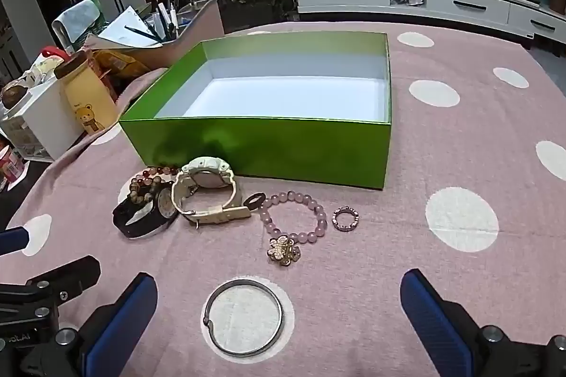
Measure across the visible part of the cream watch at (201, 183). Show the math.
True span ~ 6.3 cm
Edge pixels: (192, 160), (218, 223)
Span in pixels = sqrt((218 - 192)**2 + (223 - 160)**2) = 68 px
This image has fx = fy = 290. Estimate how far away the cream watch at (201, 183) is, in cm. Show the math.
Distance from the camera = focal length * true span / span in pixels = 290 * 6.3 / 68 = 26.9 cm
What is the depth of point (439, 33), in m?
0.47
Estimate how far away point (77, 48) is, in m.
0.50
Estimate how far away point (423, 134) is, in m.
0.29
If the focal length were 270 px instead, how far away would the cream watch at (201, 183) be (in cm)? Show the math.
Distance from the camera = focal length * true span / span in pixels = 270 * 6.3 / 68 = 25.0 cm
